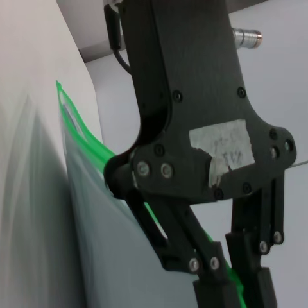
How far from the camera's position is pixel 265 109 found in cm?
60.5

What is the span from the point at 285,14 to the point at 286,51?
0.09m

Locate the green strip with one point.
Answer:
[79, 137]

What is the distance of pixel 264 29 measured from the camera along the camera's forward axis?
27.42 inches

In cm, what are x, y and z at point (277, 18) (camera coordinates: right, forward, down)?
(21.9, 70.4, -24.1)

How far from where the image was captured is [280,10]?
713mm

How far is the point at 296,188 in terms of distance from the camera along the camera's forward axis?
1.722 feet

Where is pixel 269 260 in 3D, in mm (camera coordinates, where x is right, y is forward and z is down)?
(140, 481, 130)

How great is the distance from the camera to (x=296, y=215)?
0.50 metres

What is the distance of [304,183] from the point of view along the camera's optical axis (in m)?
0.53

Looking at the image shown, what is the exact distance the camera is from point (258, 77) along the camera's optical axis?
64.2cm

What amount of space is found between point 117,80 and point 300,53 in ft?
1.07

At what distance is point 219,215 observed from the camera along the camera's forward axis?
0.53 meters

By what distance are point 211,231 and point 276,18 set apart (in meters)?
0.42

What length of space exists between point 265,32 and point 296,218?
0.35 meters
